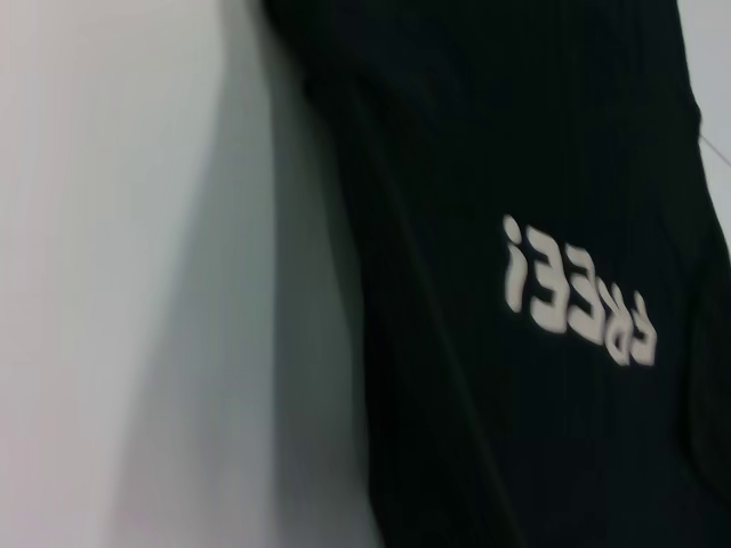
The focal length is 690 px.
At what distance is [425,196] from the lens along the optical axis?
0.956 ft

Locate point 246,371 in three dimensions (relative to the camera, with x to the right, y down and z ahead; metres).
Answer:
(-0.033, 0.028, 0.208)

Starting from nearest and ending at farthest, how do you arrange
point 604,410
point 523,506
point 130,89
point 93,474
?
1. point 93,474
2. point 130,89
3. point 523,506
4. point 604,410

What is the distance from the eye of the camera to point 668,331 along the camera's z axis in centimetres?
45.7

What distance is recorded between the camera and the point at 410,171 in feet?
0.941

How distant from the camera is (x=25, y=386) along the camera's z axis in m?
0.161

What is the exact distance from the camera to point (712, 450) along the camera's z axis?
1.487 feet

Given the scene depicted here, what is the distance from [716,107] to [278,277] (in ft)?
2.018

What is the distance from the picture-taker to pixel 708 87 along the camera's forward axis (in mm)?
679

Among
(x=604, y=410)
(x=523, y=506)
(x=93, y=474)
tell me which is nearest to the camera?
(x=93, y=474)

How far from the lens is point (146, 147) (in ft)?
0.655

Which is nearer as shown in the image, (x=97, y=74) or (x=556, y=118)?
(x=97, y=74)

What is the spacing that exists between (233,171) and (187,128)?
0.019 meters

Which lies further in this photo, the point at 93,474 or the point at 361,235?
the point at 361,235

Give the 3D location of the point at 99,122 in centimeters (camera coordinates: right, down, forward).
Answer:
(-7.0, -4.2, 19.0)

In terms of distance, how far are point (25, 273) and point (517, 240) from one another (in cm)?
23.3

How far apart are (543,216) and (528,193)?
15 millimetres

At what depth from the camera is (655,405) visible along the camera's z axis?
1.355 ft

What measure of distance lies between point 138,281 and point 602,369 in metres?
0.268

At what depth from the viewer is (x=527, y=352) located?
32.1 cm

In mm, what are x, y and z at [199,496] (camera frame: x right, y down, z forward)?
(-42, 58, 187)

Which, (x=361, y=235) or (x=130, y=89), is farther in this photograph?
(x=361, y=235)

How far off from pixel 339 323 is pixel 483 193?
0.122 m
